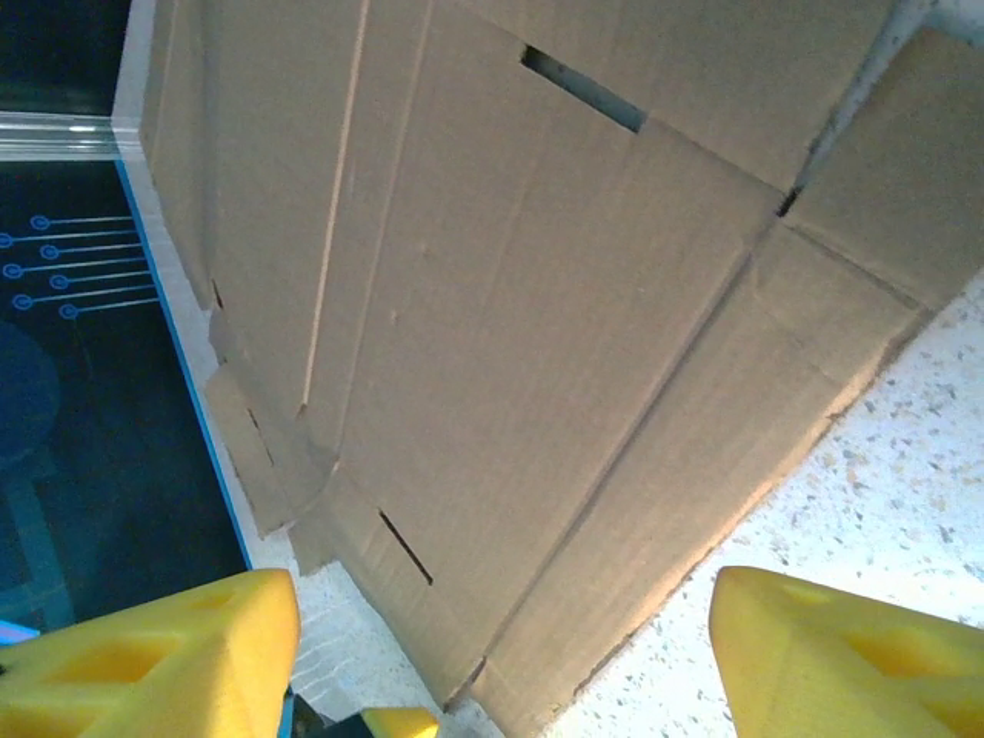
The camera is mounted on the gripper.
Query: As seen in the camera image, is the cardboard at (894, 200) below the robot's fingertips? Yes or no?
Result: no
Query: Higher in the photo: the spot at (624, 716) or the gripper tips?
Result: the gripper tips
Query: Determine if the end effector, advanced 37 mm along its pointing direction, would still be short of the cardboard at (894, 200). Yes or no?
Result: yes
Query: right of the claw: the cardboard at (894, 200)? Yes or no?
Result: yes
